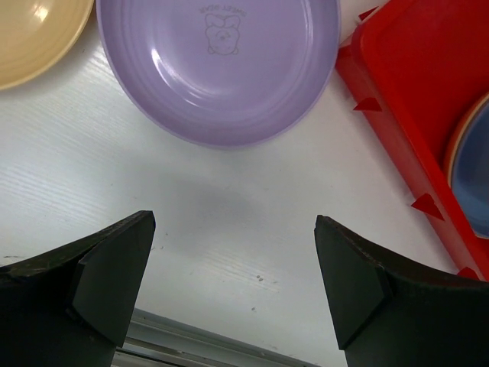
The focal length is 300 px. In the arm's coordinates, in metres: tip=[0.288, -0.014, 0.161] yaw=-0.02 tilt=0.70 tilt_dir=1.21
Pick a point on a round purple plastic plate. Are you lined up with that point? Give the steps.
Round purple plastic plate: pixel (225, 73)
Going straight down, the gripper lands at: (197, 168)
Gap right in the image ~ 0.026 m
Gap up in the image ~ 0.088 m
Image right, in the arm's axes = (cos(yaw), sin(yaw)) = (cos(-0.02), sin(-0.02)) = (1.000, -0.020)
Image up, in the arm's axes = (-sin(yaw), cos(yaw)) = (0.020, 1.000)
Move = gap right * image right + gap up * image up = 0.026 * (1.000, -0.020) + 0.088 * (0.020, 1.000) = (0.028, 0.087) m
Target = tip + move = (0.288, -0.014) + (0.028, 0.087) = (0.316, 0.073) m
Length of the move = sqrt(0.028**2 + 0.087**2) = 0.091 m
Lined up (within 0.02 m)? 0.091 >= 0.02, so no
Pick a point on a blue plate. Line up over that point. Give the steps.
Blue plate: pixel (469, 145)
Going straight down, the gripper lands at: (197, 168)
Gap right in the image ~ 0.308 m
Gap up in the image ~ 0.020 m
Image right, in the arm's axes = (cos(yaw), sin(yaw)) = (cos(-0.02), sin(-0.02)) = (1.000, -0.020)
Image up, in the arm's axes = (-sin(yaw), cos(yaw)) = (0.020, 1.000)
Move = gap right * image right + gap up * image up = 0.308 * (1.000, -0.020) + 0.020 * (0.020, 1.000) = (0.308, 0.014) m
Target = tip + move = (0.288, -0.014) + (0.308, 0.014) = (0.596, 0.000) m
Length of the move = sqrt(0.308**2 + 0.014**2) = 0.308 m
Lined up already (within 0.02 m)? 0.308 >= 0.02, so no
